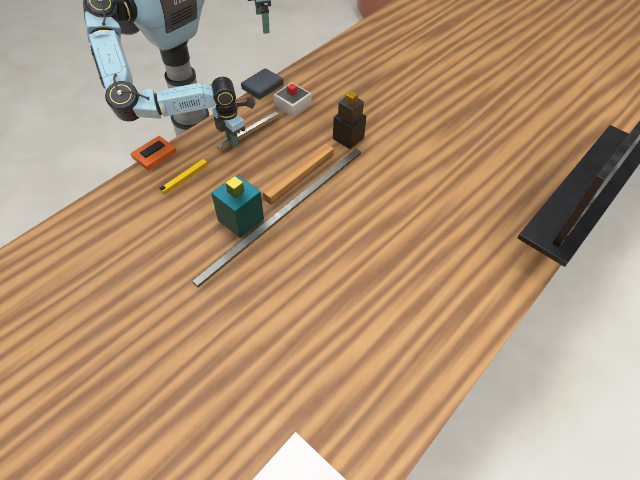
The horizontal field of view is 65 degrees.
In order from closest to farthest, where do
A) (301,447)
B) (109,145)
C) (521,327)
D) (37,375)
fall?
1. (301,447)
2. (37,375)
3. (521,327)
4. (109,145)

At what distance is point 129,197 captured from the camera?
1.59 meters

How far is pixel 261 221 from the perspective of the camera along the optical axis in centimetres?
153.8

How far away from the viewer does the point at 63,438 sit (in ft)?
3.78

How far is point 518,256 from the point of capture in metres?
1.47

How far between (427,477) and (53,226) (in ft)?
5.19

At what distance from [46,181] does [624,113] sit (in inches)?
110.02

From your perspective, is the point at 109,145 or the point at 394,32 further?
the point at 109,145

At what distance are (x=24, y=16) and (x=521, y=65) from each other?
360.5 centimetres

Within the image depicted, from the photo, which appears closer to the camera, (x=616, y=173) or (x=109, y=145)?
(x=616, y=173)

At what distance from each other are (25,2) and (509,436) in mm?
4408

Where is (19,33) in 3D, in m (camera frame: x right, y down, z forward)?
(-2.164, -1.487, 3.612)

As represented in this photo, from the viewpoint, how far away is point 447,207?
62.28 inches

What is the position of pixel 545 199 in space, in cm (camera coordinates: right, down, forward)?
(72.3, -13.0, 160.8)

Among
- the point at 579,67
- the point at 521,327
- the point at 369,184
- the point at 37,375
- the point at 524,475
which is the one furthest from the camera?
the point at 521,327

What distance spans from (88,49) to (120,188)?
2.43 metres

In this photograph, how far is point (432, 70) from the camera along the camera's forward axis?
2.01 metres

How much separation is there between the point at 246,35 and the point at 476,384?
2.85 m

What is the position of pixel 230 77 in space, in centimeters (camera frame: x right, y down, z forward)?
(-59.6, -108.3, 334.2)

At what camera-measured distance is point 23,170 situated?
2.81 m

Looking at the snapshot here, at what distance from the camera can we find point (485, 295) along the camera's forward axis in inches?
54.88

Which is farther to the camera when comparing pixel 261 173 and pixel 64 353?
pixel 261 173

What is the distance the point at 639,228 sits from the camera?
2629 millimetres
